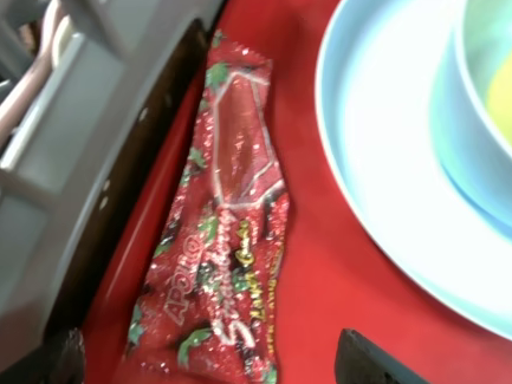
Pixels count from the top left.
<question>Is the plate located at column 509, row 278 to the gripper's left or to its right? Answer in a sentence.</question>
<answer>The side of the gripper that the plate located at column 509, row 278 is on is the right.</answer>
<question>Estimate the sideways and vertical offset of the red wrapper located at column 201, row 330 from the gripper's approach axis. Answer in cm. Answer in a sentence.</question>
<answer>The alignment correction needed for the red wrapper located at column 201, row 330 in the end effector's frame is 0.3 cm to the left and 3.0 cm down.</answer>
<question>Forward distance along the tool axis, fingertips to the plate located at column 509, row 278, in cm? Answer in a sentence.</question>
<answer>Projected onto the approach axis, the distance from the fingertips to the plate located at column 509, row 278 comes to 4.6 cm.</answer>
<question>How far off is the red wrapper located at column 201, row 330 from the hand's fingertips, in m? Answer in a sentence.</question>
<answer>The gap from the gripper tips to the red wrapper located at column 201, row 330 is around 0.048 m.</answer>
